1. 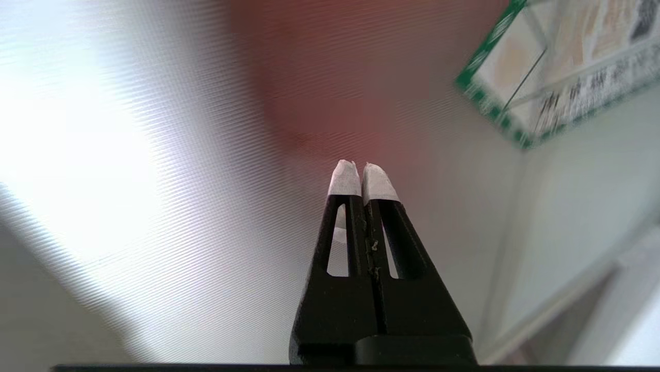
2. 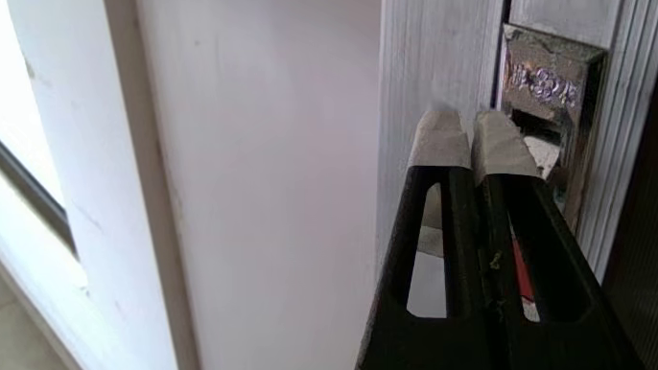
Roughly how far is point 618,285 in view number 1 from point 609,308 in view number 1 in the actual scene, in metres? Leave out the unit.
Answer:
0.051
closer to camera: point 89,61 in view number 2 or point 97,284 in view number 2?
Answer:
point 89,61 in view number 2
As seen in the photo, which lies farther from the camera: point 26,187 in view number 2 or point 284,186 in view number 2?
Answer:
point 26,187 in view number 2
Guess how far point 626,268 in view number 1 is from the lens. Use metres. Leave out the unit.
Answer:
0.498
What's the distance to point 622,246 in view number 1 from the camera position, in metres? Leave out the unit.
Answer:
0.487
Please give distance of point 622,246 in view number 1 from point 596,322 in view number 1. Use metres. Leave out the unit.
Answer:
0.170
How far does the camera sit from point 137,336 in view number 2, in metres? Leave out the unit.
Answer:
1.206
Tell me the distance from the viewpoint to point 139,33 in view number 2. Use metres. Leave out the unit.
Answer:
0.753
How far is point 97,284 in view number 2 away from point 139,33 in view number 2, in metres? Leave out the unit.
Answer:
0.674
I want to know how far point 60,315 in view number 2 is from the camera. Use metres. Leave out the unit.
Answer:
1.702
